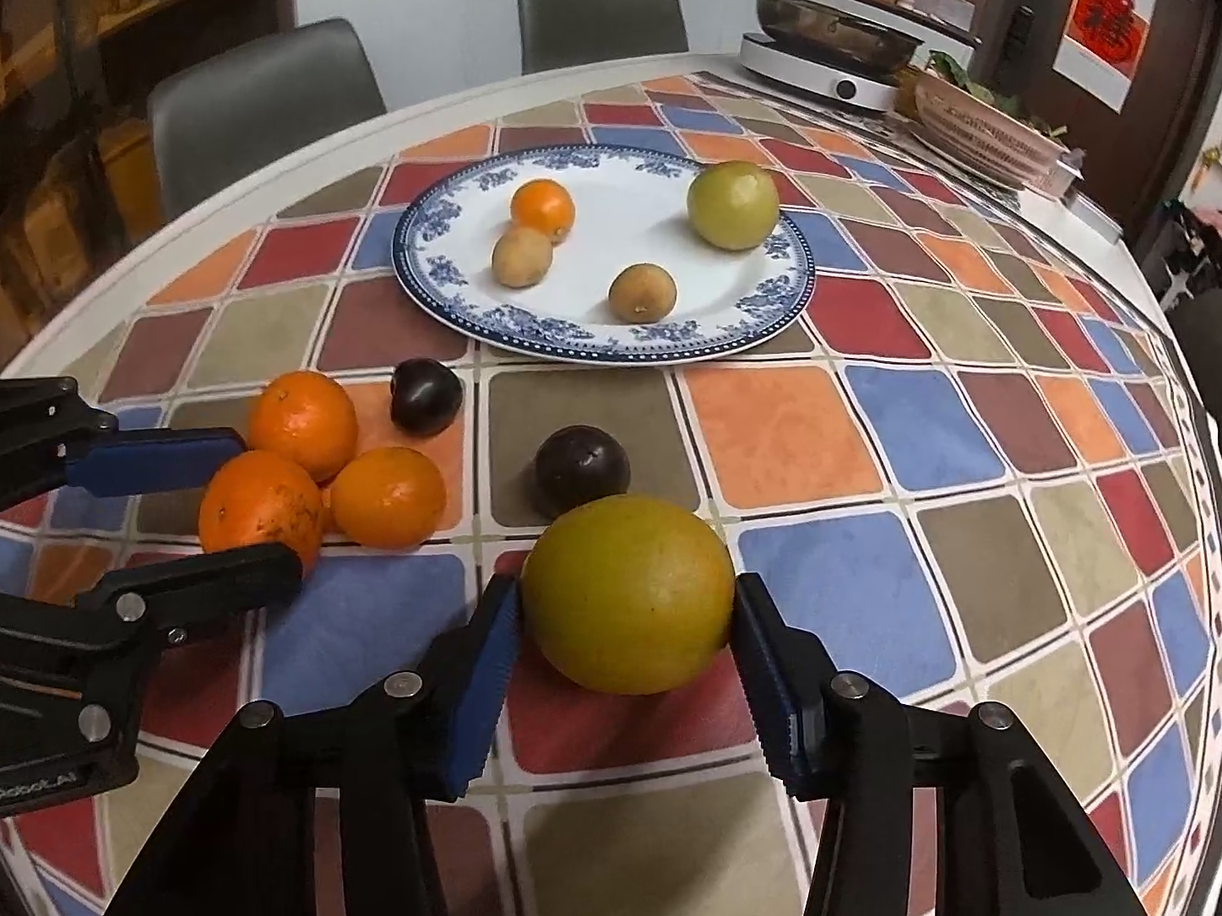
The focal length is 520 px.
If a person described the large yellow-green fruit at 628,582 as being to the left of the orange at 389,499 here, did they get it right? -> No
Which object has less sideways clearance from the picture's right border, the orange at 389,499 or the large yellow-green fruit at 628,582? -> The large yellow-green fruit
